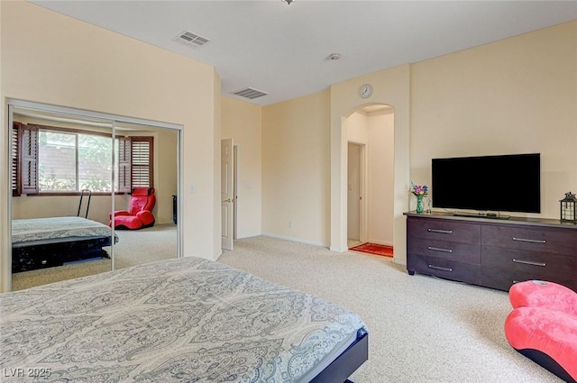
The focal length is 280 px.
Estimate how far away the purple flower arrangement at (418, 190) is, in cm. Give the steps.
Edge pixels: (410, 188), (428, 192)
Real size ≈ 26.6 cm
Size in the image = sqrt((428 - 410)^2 + (192 - 188)^2) = 18 px
Depth = focal length * real size / size in the image = 280 * 26.6 / 18 = 413.8 cm
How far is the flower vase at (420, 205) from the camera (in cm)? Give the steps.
Edge pixels: (420, 194), (419, 214)
Real size ≈ 27.8 cm
Size in the image = sqrt((420 - 419)^2 + (214 - 194)^2) = 20 px
Depth = focal length * real size / size in the image = 280 * 27.8 / 20 = 389.2 cm
